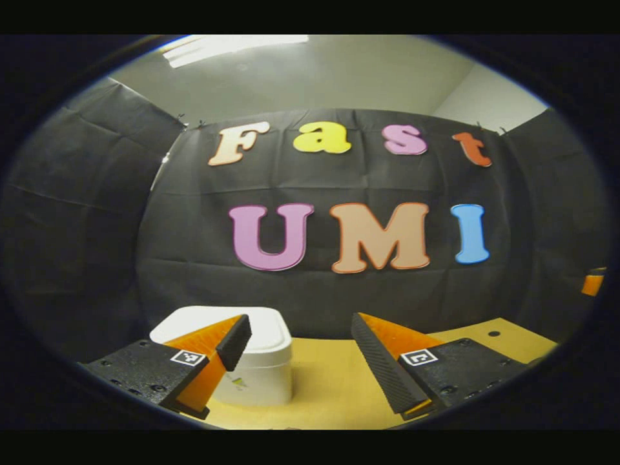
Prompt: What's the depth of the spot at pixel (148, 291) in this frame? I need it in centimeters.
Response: 65.6 centimeters

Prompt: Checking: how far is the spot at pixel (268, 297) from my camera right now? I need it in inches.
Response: 27.2 inches

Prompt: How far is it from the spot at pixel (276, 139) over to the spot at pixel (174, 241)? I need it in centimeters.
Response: 65.1 centimeters

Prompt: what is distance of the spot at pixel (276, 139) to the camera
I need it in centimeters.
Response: 78.3 centimeters

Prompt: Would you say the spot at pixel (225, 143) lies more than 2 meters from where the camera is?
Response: no

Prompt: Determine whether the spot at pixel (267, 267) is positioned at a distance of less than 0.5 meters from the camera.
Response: no

